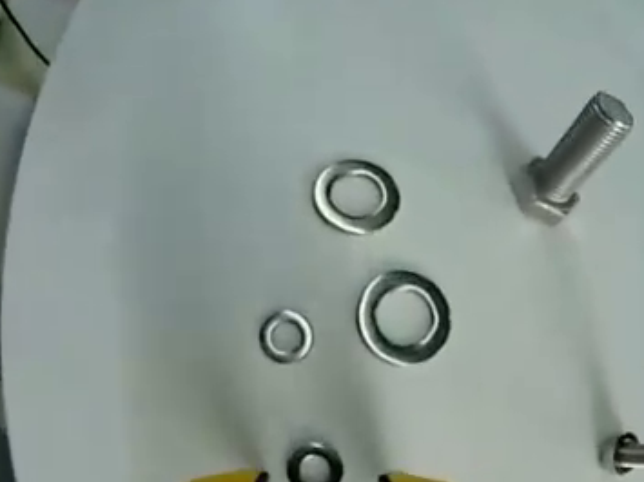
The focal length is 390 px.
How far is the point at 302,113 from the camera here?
0.594ft

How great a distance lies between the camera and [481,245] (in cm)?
15.1

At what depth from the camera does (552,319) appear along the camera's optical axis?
13.8cm

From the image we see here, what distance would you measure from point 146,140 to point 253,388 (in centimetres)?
13.2

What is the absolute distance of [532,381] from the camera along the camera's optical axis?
0.127m

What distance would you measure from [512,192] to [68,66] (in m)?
0.295

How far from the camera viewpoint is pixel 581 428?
0.117 meters

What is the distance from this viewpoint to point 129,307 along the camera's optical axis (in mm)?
138

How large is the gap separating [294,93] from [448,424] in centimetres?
16.6

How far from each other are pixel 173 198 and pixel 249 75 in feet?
0.277

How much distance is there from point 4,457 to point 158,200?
0.142 meters

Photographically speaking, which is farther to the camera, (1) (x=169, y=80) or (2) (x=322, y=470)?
(1) (x=169, y=80)

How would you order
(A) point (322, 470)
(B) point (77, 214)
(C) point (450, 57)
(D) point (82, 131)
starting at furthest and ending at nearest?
(C) point (450, 57), (D) point (82, 131), (B) point (77, 214), (A) point (322, 470)

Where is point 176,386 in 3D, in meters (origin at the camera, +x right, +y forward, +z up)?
(-0.053, 0.125, -0.051)

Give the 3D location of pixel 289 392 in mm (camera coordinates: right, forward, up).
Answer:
(-11, 125, -52)

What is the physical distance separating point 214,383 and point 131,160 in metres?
0.116

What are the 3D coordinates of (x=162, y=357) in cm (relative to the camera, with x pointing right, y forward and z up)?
(-5.9, 12.9, -4.2)

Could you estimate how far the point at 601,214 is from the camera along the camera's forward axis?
0.162 m

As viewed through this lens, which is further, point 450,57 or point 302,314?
point 450,57

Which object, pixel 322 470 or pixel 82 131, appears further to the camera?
pixel 82 131

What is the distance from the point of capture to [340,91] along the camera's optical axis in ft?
0.619

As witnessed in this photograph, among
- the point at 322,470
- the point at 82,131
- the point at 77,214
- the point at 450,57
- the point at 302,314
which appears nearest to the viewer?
the point at 322,470

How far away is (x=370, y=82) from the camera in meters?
0.192
